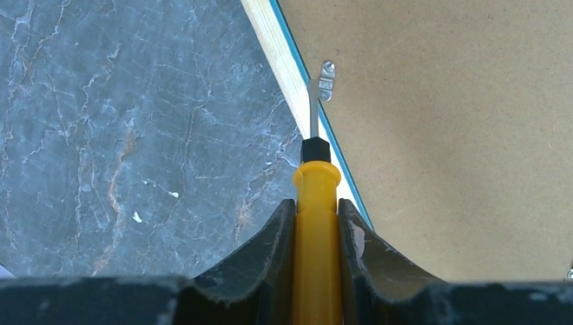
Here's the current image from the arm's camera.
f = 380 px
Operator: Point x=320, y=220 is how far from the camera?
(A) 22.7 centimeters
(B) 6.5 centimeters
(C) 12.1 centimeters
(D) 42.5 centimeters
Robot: C
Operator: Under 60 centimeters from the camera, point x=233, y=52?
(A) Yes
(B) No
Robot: A
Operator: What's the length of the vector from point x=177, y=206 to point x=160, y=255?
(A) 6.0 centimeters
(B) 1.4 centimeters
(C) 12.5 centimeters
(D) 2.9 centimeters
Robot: A
